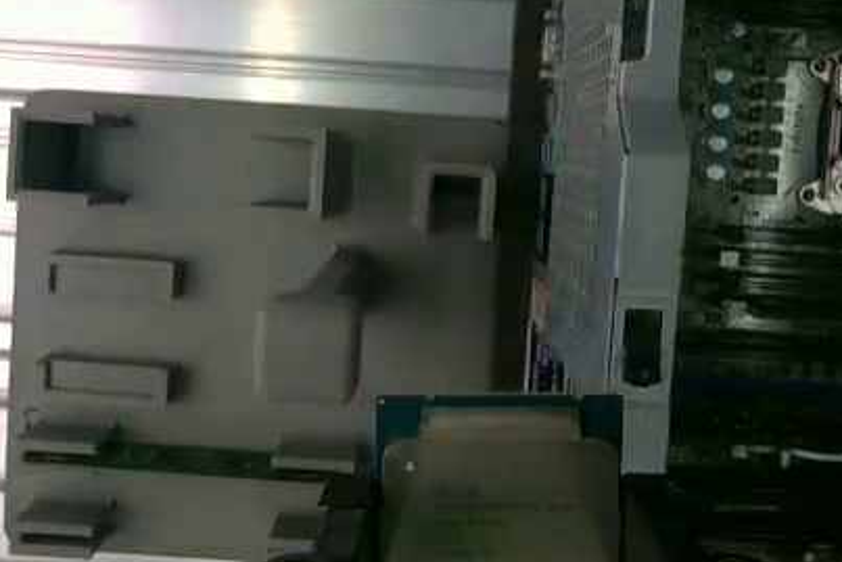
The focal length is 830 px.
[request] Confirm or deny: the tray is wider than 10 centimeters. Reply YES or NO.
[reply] YES.
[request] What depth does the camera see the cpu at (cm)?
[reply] Its depth is about 14 centimeters.
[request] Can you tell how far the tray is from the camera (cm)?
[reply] The camera is 37 centimeters from the tray.
